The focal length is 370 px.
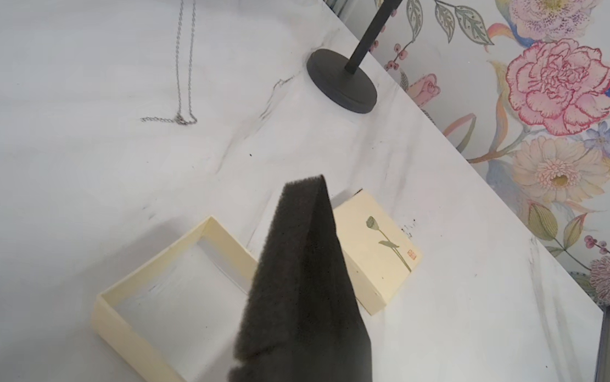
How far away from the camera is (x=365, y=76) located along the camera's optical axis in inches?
22.62

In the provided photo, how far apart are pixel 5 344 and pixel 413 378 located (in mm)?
259

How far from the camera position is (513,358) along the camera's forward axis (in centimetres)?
35.1

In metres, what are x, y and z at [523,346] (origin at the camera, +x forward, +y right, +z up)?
(0.371, 0.235, -0.156)

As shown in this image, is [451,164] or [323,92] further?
[451,164]

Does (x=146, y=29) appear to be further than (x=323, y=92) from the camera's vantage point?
No

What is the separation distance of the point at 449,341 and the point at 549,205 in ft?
1.37

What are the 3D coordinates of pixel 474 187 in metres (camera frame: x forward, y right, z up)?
(0.558, 0.262, 0.004)

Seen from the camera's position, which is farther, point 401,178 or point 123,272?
point 401,178

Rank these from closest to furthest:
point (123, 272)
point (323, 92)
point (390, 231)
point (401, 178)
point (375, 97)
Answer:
point (123, 272) < point (390, 231) < point (401, 178) < point (323, 92) < point (375, 97)

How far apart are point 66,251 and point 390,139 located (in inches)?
16.13

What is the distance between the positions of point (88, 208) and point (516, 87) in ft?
2.10

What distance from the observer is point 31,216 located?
224 millimetres

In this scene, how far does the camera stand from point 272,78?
0.46 metres

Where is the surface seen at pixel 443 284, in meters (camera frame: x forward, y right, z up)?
(0.373, 0.146, -0.093)

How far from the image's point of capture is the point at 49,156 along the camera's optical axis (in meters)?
0.26

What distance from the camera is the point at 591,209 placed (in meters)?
0.57

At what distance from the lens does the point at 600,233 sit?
1.862 ft

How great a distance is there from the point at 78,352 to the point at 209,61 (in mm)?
311

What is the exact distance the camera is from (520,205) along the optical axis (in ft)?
2.10

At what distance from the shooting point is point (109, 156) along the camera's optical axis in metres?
0.28

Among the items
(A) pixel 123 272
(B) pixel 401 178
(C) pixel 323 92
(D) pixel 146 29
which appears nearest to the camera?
(A) pixel 123 272

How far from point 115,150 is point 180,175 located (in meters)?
0.05
